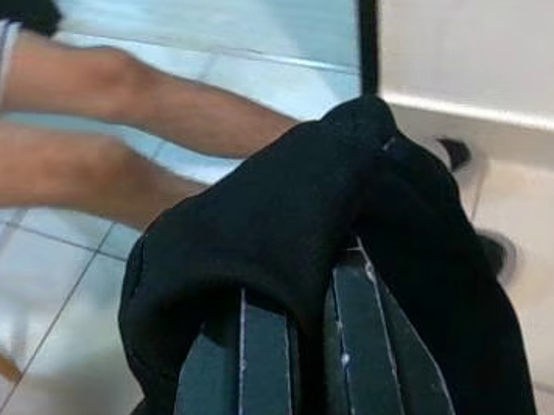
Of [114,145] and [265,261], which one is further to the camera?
[114,145]

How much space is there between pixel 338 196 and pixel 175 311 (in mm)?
29

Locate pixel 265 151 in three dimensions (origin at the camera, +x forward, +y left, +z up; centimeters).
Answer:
(11.6, 0.2, 1.0)

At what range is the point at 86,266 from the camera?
1.12 metres

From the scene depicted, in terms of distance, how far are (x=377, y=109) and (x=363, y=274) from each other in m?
0.06

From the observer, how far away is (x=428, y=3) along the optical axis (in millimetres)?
855

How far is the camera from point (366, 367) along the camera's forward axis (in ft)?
0.23

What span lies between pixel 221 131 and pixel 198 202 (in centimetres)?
79.3

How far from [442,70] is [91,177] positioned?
1.758 ft

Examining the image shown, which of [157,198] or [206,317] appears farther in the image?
[157,198]

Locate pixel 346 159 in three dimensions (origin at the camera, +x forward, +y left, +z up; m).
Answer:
(0.104, -0.011, 0.008)

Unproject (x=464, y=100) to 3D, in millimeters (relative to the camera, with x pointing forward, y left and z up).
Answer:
(967, -284, 164)

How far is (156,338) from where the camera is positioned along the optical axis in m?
0.09

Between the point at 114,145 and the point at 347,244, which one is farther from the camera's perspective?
the point at 114,145

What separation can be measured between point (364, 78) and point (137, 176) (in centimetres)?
43.5

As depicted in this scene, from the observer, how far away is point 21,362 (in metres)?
1.02

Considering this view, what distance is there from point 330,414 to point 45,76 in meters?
0.77

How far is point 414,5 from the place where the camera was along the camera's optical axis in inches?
34.04

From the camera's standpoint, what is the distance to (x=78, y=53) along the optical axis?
30.99 inches

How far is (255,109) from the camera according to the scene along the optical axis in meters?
0.90

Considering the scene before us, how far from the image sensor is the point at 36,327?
1.06 metres
